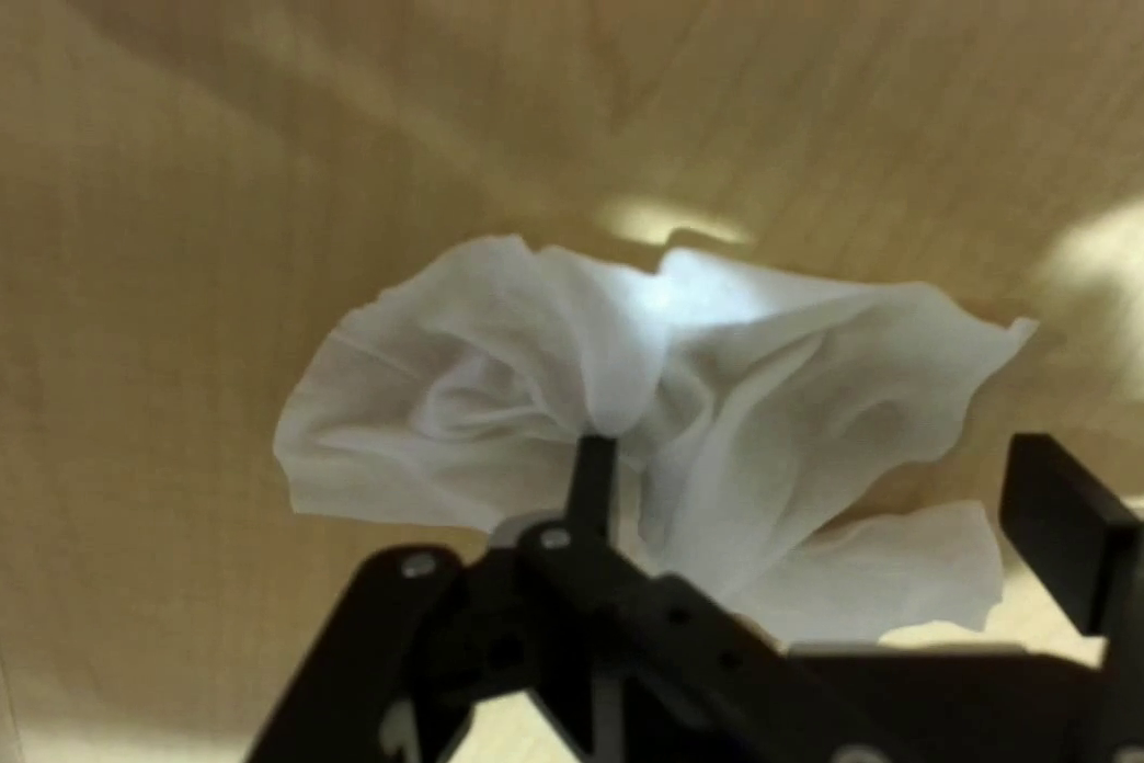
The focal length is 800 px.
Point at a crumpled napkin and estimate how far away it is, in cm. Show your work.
Pixel: (730, 440)
Edge pixels: (298, 383), (894, 468)
Span in pixels = sqrt((894 - 298)**2 + (468 - 383)**2) = 602 px
Actual span ~ 12.3 cm
Depth = focal length * actual span / span in pixels = 800 * 12.3 / 602 = 16.3 cm
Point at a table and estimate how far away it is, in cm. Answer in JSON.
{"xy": [126, 362], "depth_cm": 16.0}
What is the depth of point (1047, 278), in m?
0.15
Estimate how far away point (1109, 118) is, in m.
0.13
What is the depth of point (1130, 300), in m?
0.15
